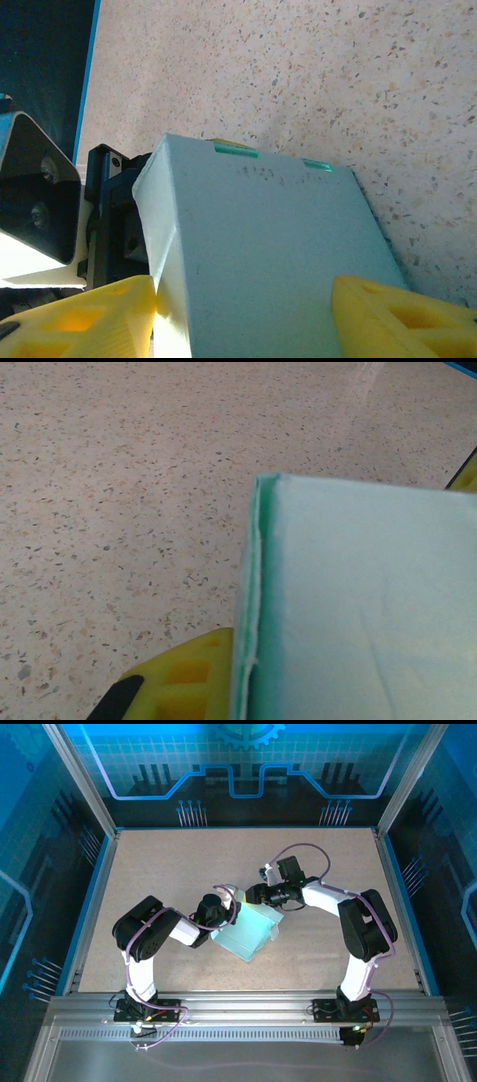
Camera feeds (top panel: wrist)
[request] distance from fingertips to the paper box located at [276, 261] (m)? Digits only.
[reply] 0.014
